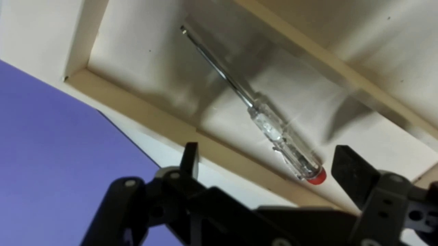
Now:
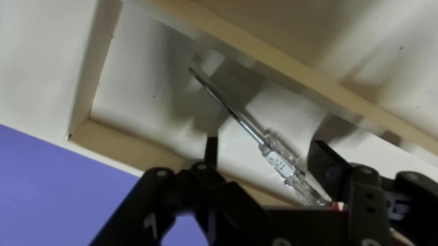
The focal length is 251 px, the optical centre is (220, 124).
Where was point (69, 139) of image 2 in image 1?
[65, 81]
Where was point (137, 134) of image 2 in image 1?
[131, 89]
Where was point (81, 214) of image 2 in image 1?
[73, 169]
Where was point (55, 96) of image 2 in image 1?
[54, 34]
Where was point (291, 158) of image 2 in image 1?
[279, 122]
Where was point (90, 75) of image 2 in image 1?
[90, 19]
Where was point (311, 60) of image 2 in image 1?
[303, 25]
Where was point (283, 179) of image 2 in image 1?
[272, 145]
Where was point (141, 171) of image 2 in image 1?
[132, 121]
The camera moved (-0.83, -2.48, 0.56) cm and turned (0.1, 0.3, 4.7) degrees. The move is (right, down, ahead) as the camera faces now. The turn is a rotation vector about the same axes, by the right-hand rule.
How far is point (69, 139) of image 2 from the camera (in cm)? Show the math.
In image 1: (65, 81)
Lens distortion: small
Corrected for the turn = (65, 81) rotated by (-0.1, -0.3, -4.7) degrees = (60, 94)
Shift in y = 94 - 139 = -45 px
Pixels from centre = 94 - 124 = -30 px
Depth = (focal length * move down - pixels from centre * move ahead) / shift = (251 * (-2.48) - (-30) * 0.56) / (-45) = (-622.48 - (-16.8)) / (-45) = -605.68 / (-45) = 13.5 cm
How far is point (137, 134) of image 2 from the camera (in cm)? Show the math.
In image 1: (131, 89)
Lens distortion: small
Corrected for the turn = (131, 89) rotated by (-0.1, -0.3, -4.7) degrees = (127, 97)
Shift in y = 97 - 134 = -37 px
Pixels from centre = 97 - 124 = -27 px
Depth = (focal length * move down - pixels from centre * move ahead) / shift = (251 * (-2.48) - (-27) * 0.56) / (-37) = (-622.48 - (-15.12)) / (-37) = -607.36 / (-37) = 16.4 cm
